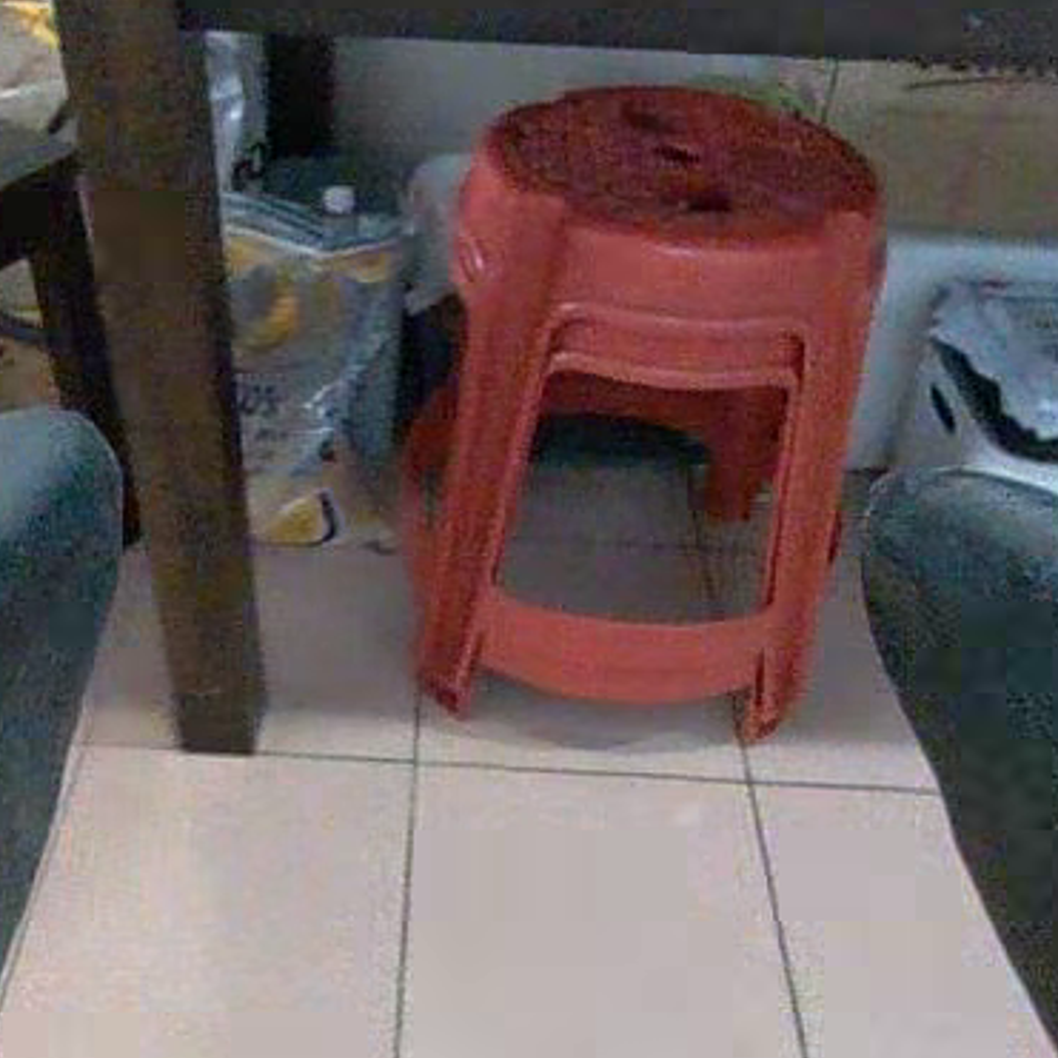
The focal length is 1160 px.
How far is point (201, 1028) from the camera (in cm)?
79.1
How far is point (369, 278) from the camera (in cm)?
98.1
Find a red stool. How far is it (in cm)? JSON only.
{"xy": [671, 249], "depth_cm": 72.5}
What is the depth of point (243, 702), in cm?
91.6
